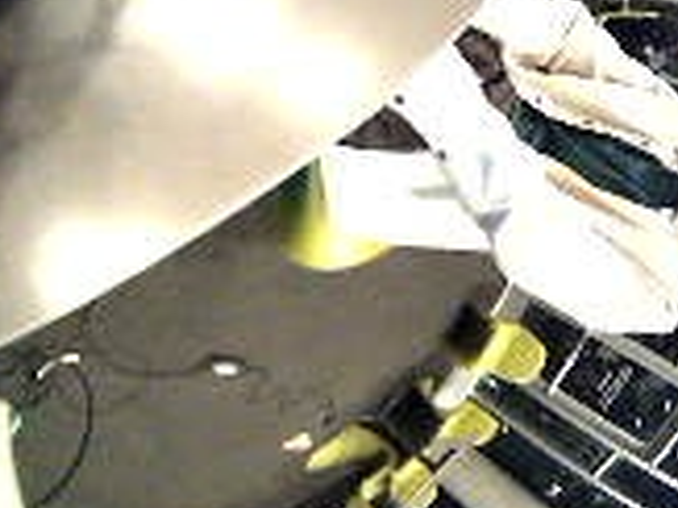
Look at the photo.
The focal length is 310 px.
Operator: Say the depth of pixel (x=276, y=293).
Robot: 1.205 m.
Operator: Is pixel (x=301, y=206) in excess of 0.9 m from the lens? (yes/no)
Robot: No.
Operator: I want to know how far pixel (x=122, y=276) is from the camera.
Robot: 0.096 m.
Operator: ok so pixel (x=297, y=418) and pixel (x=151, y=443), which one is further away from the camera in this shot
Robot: Pixel (x=297, y=418).
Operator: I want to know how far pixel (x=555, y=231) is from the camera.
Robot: 0.331 m.
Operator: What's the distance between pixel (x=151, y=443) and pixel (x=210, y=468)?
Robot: 0.498 m.
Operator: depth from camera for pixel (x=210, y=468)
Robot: 1.508 m.
